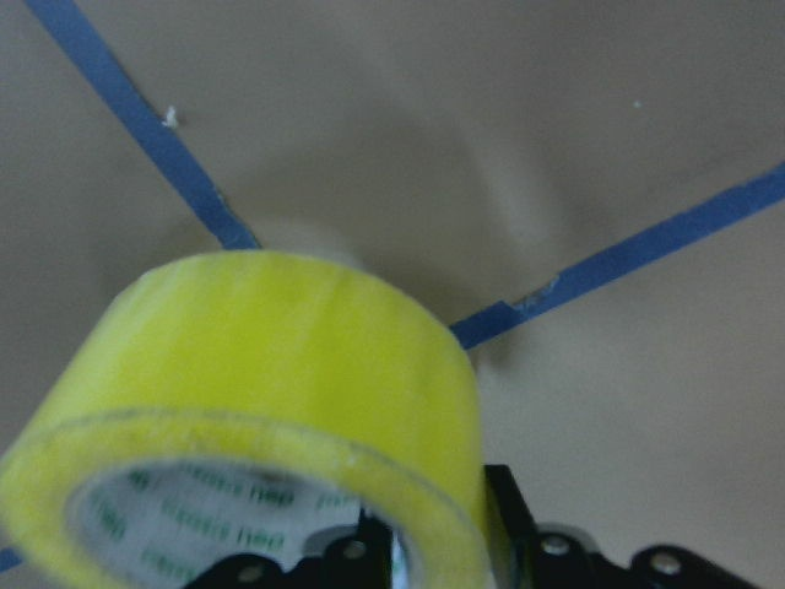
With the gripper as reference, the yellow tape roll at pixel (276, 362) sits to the left.
